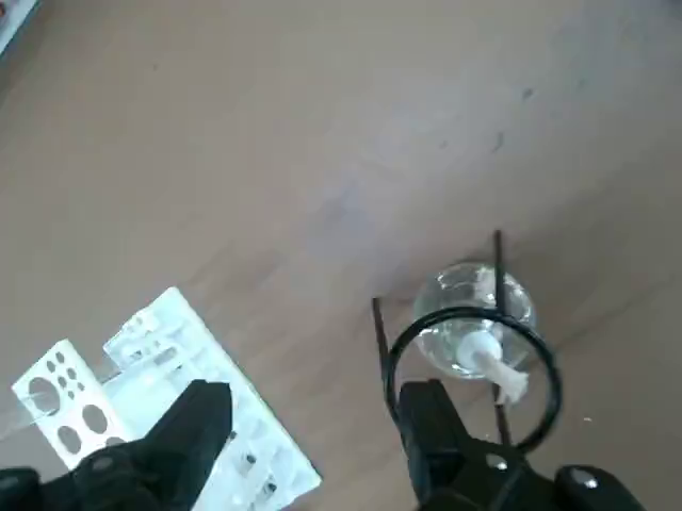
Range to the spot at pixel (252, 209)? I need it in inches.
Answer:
Roughly 13.3 in.
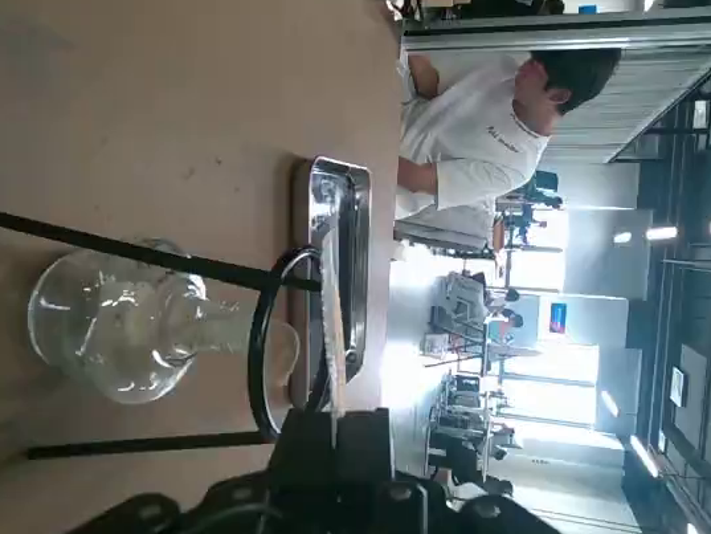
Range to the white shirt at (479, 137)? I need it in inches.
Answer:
Roughly 56.9 in.
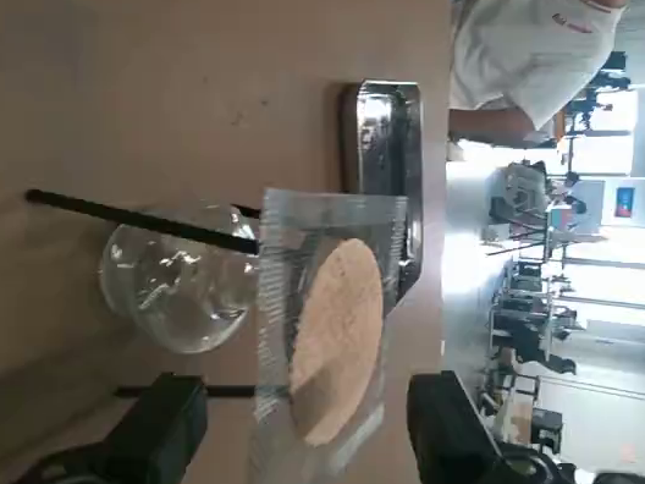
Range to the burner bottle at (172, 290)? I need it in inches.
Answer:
Roughly 8.9 in.
